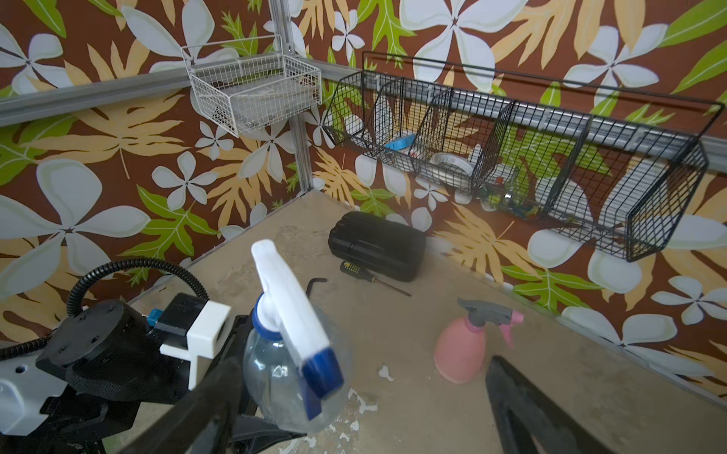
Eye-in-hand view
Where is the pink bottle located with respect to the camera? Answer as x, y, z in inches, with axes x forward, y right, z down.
[17.2, 6.6, 7.3]
